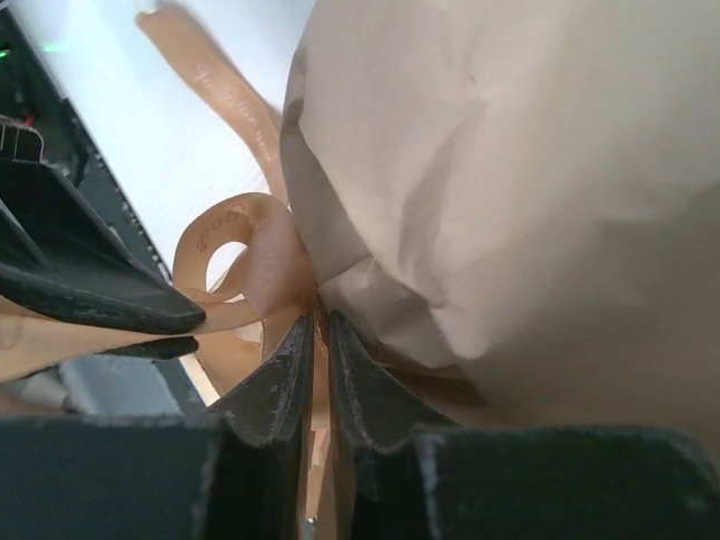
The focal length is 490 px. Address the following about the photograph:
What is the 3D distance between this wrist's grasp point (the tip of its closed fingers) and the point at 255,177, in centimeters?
11.3

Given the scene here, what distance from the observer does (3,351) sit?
0.098m

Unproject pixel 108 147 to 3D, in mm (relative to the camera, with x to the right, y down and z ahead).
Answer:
(-181, -88, 336)

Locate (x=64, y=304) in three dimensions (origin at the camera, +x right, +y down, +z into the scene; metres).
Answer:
(-0.067, 0.008, 0.106)

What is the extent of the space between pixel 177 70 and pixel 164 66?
0.025m

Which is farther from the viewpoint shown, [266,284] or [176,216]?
[176,216]

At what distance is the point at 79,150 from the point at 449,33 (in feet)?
1.189

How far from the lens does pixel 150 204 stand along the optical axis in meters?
0.323

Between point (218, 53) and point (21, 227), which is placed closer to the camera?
point (21, 227)

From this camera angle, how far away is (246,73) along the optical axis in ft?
0.690

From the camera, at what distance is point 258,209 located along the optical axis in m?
0.146

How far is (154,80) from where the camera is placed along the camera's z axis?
26.1 centimetres

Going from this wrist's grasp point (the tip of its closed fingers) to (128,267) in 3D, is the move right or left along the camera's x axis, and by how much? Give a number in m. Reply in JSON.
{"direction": "left", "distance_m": 0.053}

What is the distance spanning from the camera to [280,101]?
8.02 inches

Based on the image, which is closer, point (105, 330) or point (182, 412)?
point (105, 330)

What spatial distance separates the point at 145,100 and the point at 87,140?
0.363ft

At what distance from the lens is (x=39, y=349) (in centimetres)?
10.2

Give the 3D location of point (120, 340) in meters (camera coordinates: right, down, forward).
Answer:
(-0.057, 0.017, 0.112)

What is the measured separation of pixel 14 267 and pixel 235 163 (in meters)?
0.142

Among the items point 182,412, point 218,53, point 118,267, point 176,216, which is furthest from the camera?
point 182,412

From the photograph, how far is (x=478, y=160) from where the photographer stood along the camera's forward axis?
0.261 feet

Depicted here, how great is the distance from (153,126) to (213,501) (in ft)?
0.959

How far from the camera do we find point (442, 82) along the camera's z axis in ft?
0.278

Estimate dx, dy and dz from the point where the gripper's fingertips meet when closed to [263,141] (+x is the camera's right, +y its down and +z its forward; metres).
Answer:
(-0.031, -0.074, 0.064)

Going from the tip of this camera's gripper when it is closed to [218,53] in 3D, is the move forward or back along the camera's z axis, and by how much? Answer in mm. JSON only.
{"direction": "forward", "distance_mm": 69}

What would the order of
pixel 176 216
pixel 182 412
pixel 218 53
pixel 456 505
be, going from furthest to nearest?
pixel 182 412 → pixel 176 216 → pixel 218 53 → pixel 456 505

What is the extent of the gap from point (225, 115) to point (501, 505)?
0.221 meters
